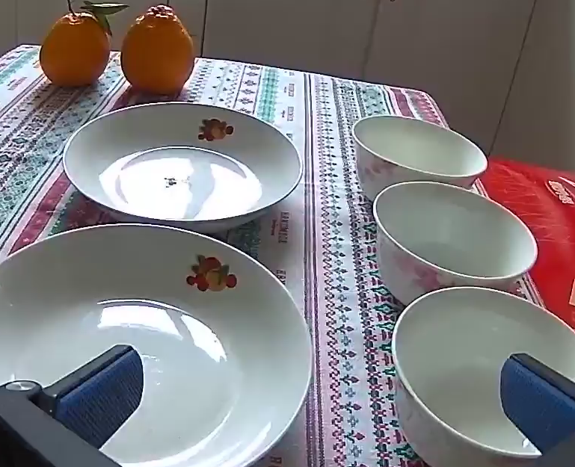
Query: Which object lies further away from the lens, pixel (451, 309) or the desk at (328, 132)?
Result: The desk at (328, 132)
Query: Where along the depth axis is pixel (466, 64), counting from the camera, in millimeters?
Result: 1259 mm
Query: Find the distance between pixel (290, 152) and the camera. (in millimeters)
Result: 442 mm
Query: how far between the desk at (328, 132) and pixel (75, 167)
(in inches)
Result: 10.5 in
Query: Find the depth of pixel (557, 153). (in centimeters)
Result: 107.3 cm
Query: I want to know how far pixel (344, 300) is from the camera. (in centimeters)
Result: 35.1 cm
